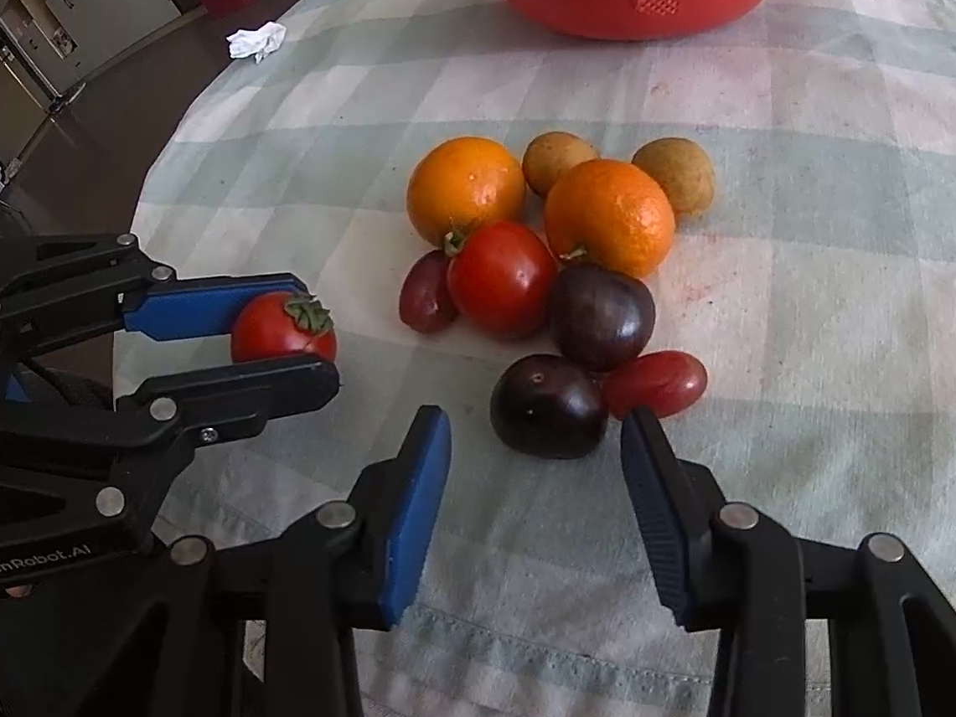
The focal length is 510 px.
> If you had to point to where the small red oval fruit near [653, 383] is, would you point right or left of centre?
Right.
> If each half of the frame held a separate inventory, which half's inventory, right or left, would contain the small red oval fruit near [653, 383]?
Right.
